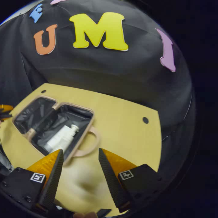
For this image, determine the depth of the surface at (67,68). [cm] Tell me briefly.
It's about 63.3 centimeters away.

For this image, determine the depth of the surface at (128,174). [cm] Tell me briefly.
It's about 7.1 centimeters away.

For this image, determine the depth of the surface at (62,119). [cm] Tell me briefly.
It's about 48.2 centimeters away.

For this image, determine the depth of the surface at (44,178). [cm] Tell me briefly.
It's about 5.0 centimeters away.

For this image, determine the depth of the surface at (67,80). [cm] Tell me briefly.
It's about 71.0 centimeters away.

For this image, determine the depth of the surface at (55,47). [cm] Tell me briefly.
It's about 48.8 centimeters away.

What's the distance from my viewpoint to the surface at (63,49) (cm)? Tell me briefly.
It's roughly 51.3 centimeters from the lens.

